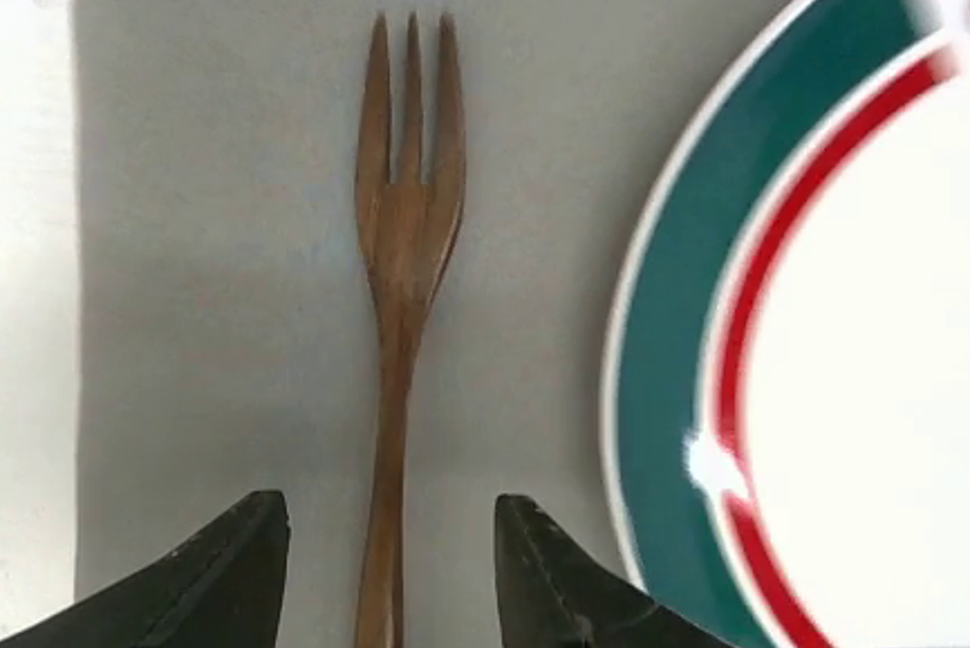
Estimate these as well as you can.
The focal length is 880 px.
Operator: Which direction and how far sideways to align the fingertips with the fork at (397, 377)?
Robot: left by 0.003 meters
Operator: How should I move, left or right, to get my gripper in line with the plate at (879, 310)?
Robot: right
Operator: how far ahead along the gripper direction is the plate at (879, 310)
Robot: 0.044 meters
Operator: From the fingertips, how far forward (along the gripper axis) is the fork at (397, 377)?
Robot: 0.050 meters
